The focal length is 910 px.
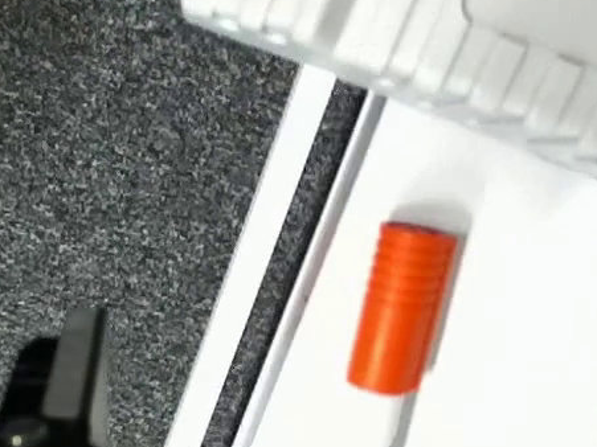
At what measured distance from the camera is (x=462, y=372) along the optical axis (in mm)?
242

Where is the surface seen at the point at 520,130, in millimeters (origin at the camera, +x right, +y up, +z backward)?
(38, 16, -174)

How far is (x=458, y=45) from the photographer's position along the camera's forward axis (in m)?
0.168

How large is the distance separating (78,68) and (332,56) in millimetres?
734

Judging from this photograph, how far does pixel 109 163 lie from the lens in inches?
34.93

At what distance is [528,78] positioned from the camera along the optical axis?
16.8 centimetres

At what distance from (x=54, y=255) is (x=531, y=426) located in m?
0.722

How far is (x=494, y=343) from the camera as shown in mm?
240

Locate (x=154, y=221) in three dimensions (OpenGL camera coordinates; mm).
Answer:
(-146, 2, -909)

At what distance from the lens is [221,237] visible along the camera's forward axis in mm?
926

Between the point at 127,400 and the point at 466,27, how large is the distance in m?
0.835

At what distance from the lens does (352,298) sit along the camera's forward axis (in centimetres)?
24.1

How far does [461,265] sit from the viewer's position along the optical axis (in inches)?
9.36

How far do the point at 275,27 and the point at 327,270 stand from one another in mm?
86

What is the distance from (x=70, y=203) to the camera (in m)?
0.888

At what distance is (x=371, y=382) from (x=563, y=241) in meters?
0.057

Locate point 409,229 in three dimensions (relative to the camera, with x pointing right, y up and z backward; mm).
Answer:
(26, -2, -232)

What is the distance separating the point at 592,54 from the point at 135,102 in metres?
0.747
